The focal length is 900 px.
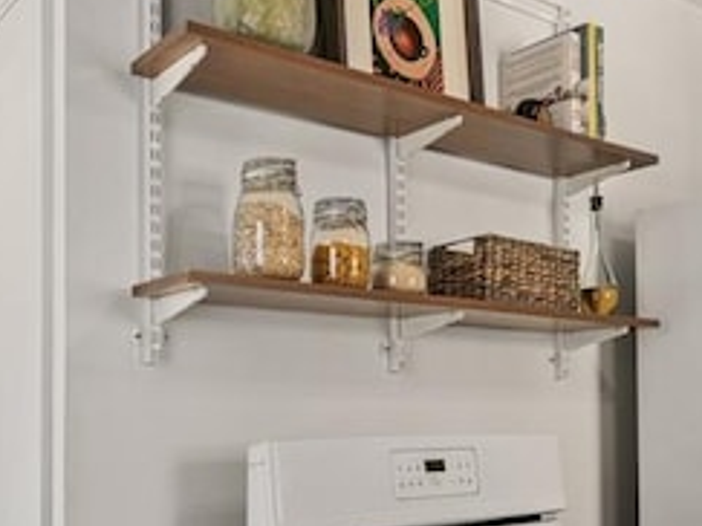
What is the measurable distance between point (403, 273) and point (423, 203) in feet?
1.21

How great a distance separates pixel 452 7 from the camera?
2.15 meters

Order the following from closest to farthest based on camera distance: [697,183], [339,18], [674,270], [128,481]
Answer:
[128,481] → [339,18] → [674,270] → [697,183]

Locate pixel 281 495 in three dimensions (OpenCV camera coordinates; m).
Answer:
(-0.12, 0.40, 1.51)

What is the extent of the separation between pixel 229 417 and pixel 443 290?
55 centimetres

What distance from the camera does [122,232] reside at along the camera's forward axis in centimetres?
161

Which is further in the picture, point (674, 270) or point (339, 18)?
point (674, 270)

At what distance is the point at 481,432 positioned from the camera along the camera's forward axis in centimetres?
208

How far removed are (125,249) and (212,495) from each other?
48 centimetres

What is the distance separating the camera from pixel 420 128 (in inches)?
77.2

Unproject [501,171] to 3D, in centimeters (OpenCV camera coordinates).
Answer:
(35, -21, 225)

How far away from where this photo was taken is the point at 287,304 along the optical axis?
1.72 meters

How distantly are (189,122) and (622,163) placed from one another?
42.1 inches

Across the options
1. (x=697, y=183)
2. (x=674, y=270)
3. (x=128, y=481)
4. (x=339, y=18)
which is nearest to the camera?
(x=128, y=481)

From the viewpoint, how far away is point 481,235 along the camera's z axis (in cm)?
207

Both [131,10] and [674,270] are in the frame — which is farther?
[674,270]

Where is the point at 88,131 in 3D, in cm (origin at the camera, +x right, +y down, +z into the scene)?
(-46, -23, 159)

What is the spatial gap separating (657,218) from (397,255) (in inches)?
35.4

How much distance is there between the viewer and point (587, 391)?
2.36 metres

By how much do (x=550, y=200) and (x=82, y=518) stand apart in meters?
1.41

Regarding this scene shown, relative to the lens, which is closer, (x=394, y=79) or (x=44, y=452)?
(x=44, y=452)

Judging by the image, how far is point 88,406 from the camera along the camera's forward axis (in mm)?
1509

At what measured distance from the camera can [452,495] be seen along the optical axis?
5.76ft
